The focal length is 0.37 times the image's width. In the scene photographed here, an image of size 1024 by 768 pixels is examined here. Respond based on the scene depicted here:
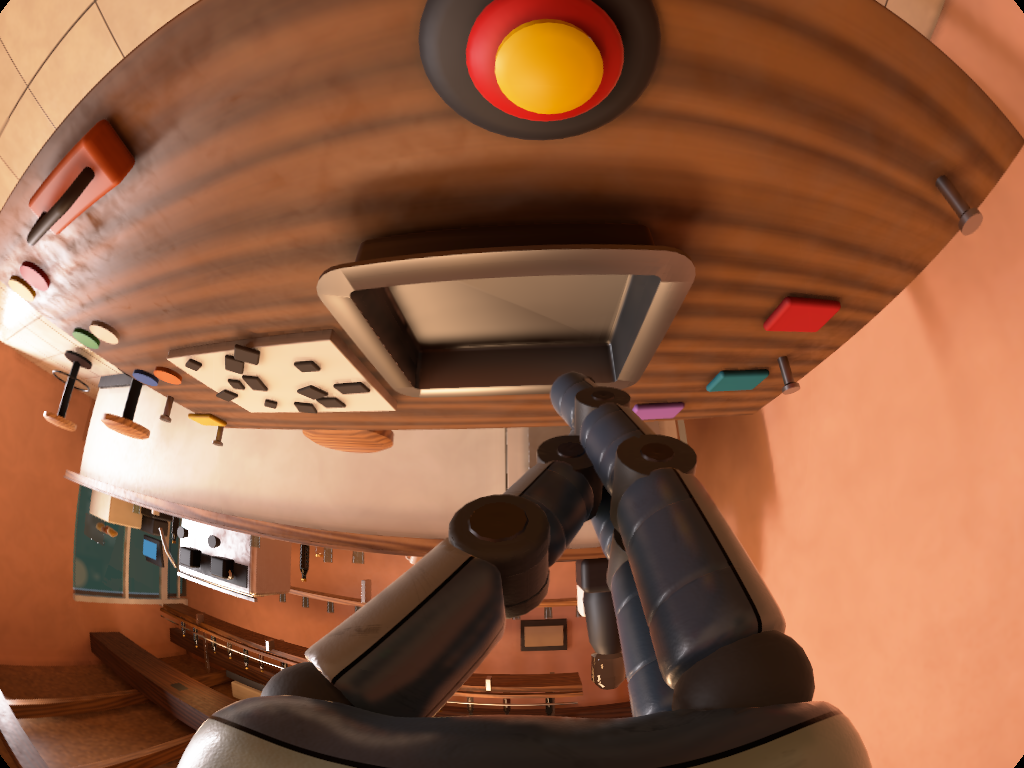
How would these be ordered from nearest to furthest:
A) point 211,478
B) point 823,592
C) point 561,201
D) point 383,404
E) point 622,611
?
point 622,611 → point 561,201 → point 383,404 → point 823,592 → point 211,478

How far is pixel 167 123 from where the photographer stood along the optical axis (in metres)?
0.129

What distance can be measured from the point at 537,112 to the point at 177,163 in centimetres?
24.7

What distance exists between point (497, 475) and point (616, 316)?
5.230 feet

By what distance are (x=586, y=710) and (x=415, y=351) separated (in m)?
4.690

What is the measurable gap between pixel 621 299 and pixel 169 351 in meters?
0.591

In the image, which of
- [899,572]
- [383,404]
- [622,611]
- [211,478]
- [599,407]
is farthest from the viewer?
[211,478]

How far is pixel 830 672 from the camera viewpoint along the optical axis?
0.901 metres

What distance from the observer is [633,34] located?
11.7 centimetres

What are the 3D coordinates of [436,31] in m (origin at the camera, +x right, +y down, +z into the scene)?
(-0.034, -0.160, 0.118)

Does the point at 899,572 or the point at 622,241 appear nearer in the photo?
the point at 622,241

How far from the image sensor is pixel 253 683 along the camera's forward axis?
9.880 feet

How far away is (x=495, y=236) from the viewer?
0.250 metres

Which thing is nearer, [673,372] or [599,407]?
[599,407]

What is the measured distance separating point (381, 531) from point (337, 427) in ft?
4.240

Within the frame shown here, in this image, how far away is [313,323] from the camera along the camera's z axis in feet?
1.191

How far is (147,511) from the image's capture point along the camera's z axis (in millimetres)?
2422

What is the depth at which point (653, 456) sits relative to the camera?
7.3 cm

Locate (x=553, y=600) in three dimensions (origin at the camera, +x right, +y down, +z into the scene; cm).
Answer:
(38.7, 201.9, 315.0)

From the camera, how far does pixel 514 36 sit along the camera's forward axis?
102 millimetres

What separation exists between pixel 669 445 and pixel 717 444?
8.994 ft

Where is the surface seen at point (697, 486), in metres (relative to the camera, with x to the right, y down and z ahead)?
(0.034, 0.019, 0.063)
